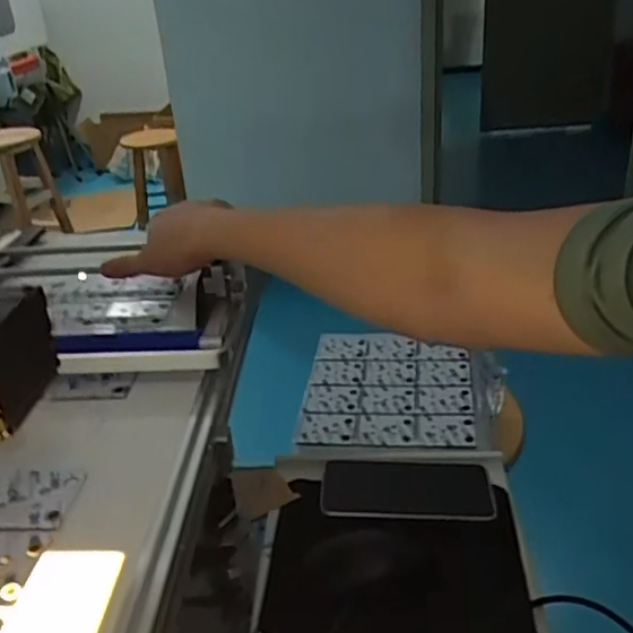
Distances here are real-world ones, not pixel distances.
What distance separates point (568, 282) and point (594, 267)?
0.055 feet

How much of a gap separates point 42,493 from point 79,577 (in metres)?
0.09

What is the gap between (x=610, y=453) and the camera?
809 millimetres

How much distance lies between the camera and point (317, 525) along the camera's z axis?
2.074ft

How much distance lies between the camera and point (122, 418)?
1.814 feet

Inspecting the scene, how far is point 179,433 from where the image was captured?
0.54m

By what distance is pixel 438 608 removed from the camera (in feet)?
1.75

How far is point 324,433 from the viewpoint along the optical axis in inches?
32.70

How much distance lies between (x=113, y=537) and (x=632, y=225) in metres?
0.36

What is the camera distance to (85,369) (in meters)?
0.59

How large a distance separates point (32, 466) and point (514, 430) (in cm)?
53.7

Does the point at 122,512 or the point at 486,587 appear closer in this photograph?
the point at 122,512

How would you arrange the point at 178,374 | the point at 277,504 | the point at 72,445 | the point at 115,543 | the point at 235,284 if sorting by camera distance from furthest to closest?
the point at 235,284, the point at 277,504, the point at 178,374, the point at 72,445, the point at 115,543

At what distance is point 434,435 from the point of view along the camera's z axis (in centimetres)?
80.4

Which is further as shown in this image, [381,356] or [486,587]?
[381,356]

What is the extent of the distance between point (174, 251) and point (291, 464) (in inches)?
9.79

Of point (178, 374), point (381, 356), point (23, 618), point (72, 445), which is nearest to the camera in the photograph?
point (23, 618)

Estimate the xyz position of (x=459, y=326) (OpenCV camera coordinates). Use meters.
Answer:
(0.089, 0.006, 0.427)

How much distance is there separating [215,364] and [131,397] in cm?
7.6

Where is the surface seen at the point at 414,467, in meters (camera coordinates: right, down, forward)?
(0.100, 0.154, 0.700)

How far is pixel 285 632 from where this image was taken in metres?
0.53

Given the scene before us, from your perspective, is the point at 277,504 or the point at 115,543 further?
the point at 277,504

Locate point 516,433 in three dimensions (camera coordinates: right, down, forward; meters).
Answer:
(0.234, 0.138, 0.807)
